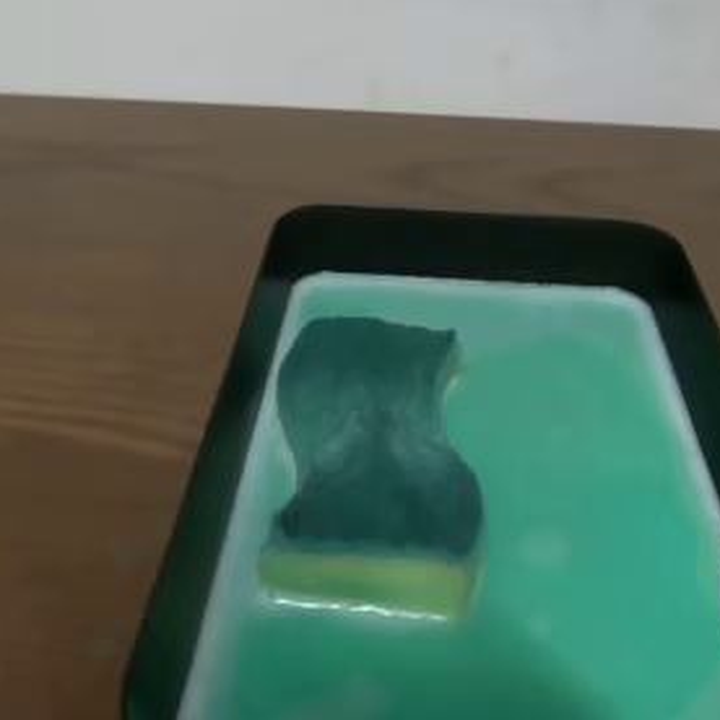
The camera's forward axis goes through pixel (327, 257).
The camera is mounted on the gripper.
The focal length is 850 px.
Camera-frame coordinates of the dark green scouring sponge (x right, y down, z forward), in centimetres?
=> (1.7, 9.4, 29.0)
